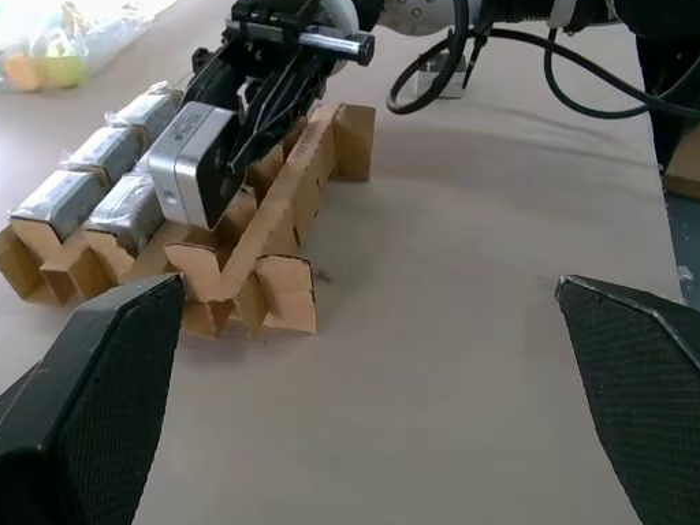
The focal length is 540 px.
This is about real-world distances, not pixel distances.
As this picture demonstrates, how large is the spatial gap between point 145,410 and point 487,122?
0.355m

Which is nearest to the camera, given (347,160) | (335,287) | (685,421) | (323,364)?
(685,421)

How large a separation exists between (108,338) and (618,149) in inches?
14.24

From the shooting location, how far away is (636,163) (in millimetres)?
344

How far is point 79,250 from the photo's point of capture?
25.3 cm

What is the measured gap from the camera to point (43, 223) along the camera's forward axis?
9.97 inches

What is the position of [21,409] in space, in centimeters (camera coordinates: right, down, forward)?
(-3.8, 1.7, 5.9)

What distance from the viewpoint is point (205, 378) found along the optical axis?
0.229 meters

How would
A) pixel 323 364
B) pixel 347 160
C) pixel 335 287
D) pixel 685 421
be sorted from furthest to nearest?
pixel 347 160 → pixel 335 287 → pixel 323 364 → pixel 685 421

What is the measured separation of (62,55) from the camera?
424mm

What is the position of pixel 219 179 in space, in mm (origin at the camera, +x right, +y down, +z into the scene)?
(-57, -36, 234)

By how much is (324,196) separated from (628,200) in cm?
17.5

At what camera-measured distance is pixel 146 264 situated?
248 mm

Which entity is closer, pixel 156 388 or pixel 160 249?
pixel 156 388

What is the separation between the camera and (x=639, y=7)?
0.275 metres

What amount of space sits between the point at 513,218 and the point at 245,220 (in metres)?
0.149

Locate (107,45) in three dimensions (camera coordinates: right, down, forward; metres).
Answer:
(-0.217, -0.194, 0.465)

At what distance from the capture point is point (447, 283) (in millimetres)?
270

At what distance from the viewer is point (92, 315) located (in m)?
0.074

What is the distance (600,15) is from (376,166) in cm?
14.9

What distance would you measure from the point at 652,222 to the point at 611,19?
0.369ft

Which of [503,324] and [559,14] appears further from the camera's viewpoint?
[559,14]

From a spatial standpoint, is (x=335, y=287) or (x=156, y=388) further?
(x=335, y=287)
